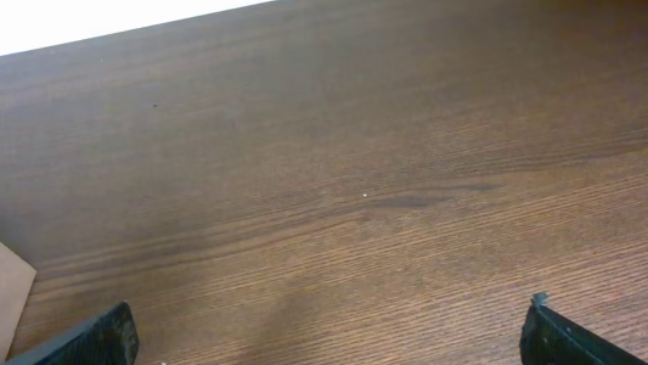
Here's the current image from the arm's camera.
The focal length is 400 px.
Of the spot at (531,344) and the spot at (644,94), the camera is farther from the spot at (644,94).
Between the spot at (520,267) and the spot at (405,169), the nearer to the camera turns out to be the spot at (520,267).
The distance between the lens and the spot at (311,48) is 46.0 centimeters.
